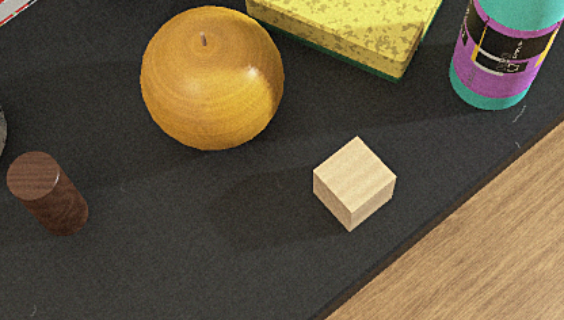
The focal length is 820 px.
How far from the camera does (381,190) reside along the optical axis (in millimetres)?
441

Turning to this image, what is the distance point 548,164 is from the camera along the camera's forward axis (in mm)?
1468

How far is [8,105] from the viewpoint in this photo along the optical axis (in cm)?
50.3

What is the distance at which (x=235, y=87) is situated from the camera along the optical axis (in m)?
0.427

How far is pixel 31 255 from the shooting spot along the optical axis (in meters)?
0.464

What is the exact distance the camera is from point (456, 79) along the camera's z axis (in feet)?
1.598

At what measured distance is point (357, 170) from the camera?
1.455ft

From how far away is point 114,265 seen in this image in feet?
1.511
